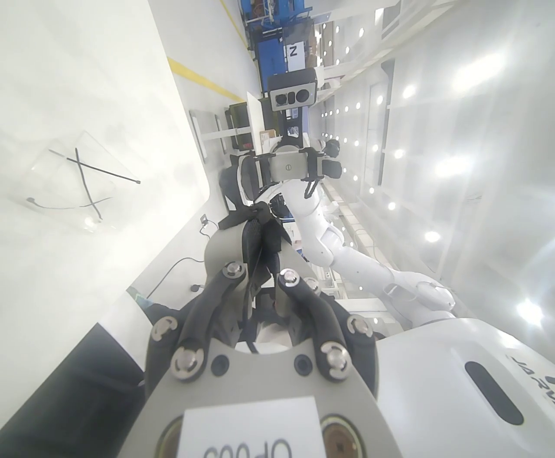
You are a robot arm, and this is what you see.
Could you estimate how far the table at (86, 64) is from the camera, in meters? Leave out the unit.
0.28
What depth would a depth sensor at the camera report for the spot at pixel (350, 64), in meters? Leave out the unit.
5.19
Is the spot at pixel (113, 291) further away from the camera than the spot at pixel (239, 250)?
Yes.
